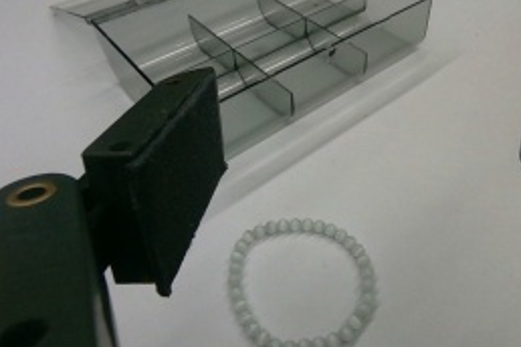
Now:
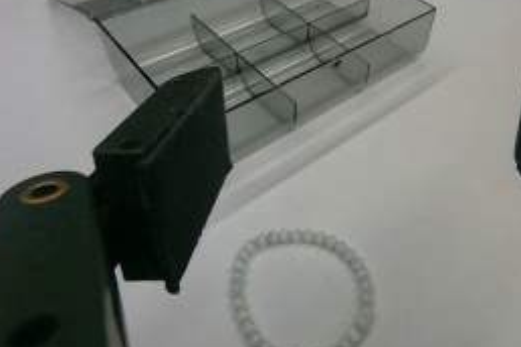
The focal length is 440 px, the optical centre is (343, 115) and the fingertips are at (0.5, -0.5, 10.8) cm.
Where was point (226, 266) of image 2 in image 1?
[224, 257]
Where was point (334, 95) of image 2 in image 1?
[332, 87]
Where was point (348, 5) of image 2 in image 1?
out of view
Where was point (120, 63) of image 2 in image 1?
[119, 66]
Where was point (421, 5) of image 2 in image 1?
out of view
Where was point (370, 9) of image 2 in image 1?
[368, 2]
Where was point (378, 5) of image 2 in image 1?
out of view
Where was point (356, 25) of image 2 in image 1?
[354, 19]
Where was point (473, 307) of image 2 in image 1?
[479, 292]
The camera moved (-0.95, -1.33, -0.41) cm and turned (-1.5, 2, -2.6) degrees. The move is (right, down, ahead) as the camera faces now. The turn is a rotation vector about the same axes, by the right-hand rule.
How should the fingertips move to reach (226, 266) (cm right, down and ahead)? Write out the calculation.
Match in image 1: (224, 257)
Lens distortion: small
Without the rotation = (224, 257) rotated by (1.5, -2, 2.6) degrees = (202, 240)
Parallax in y = 240 - 266 = -26 px
Pixels from centre = 240 - 115 = 125 px
Depth = (focal length * move down - pixels from centre * move ahead) / parallax = (440 * (-1.33) - 125 * (-0.41)) / (-26) = (-585.2 - (-51.25)) / (-26) = -533.95 / (-26) = 20.5 cm
Right of the camera = (x - centre x) * depth / focal length = (226 - 343) * 20.5 / 440 = -5.5 cm
Down from the camera = (y - centre y) * depth / focal length = (266 - 115) * 20.5 / 440 = 7.0 cm
Offset = (right, down, depth) - fingertips = (-5.5, 7.0, 20.5) - (0.5, -0.5, 10.8) = (-6.0, 7.5, 9.7) cm
Between the fingers? no
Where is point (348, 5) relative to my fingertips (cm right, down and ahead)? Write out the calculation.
Match in image 1: out of view, so can't triangulate
Depth by eye: about 33.2 cm
Right of the camera = (x - centre x) * depth / focal length = (348 - 343) * 33.2 / 440 = 0.4 cm
Down from the camera = (y - centre y) * depth / focal length = (5 - 115) * 33.2 / 440 = -8.3 cm
Offset = (right, down, depth) - fingertips = (0.4, -8.3, 33.2) - (0.5, -0.5, 10.8) = (-0.1, -7.8, 22.4) cm
Between the fingers? no
